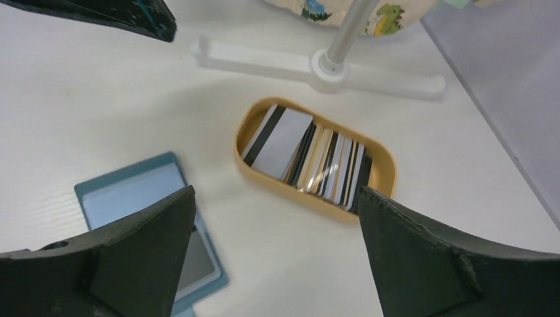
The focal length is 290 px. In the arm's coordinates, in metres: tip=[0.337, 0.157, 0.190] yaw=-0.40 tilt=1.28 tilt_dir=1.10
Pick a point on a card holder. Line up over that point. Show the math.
Card holder: pixel (382, 181)
Spot straight below the gripper: (242, 234)
Gap right in the picture ≈ 0.165 m
Gap up in the picture ≈ 0.065 m
Picture right, in the arm's axes = (cos(yaw), sin(yaw)) = (cos(-0.40), sin(-0.40)) = (0.921, -0.389)
Picture up, in the arm's axes = (-sin(yaw), cos(yaw)) = (0.389, 0.921)
Move = gap right × picture right + gap up × picture up = 0.165 × (0.921, -0.389) + 0.065 × (0.389, 0.921) = (0.177, -0.004) m
Goal = tip + move = (0.337, 0.157) + (0.177, -0.004) = (0.514, 0.153) m
Distance to move = √(0.177² + (-0.004)²) = 0.177 m
Already lined up (within 0.02 m)? 0.177 ≥ 0.02, so no
